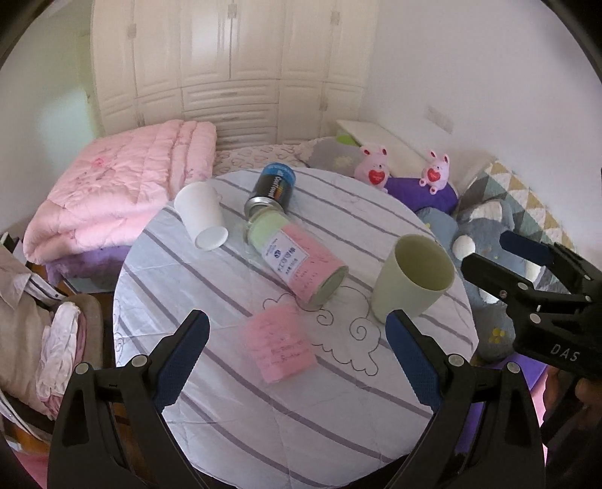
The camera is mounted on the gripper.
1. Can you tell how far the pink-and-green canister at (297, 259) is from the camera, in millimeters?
254 millimeters
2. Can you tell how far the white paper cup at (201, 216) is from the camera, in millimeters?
295 millimeters
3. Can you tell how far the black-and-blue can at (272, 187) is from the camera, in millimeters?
338 millimeters
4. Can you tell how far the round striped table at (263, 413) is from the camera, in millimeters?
187 millimeters
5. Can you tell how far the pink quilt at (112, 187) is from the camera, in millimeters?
655 millimeters
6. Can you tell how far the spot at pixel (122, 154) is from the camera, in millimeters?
853 millimeters
